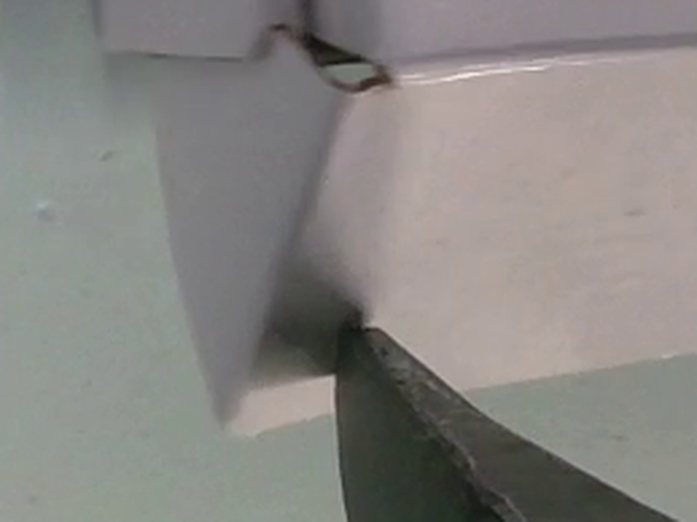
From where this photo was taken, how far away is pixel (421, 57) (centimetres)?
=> 11.1 centimetres.
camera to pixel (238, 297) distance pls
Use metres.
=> 0.142 metres.
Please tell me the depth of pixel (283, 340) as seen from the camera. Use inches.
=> 5.5 inches.
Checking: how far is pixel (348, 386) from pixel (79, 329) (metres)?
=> 0.065 metres.
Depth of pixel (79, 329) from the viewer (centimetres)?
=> 18.5 centimetres.
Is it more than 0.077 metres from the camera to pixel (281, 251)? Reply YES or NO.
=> YES.
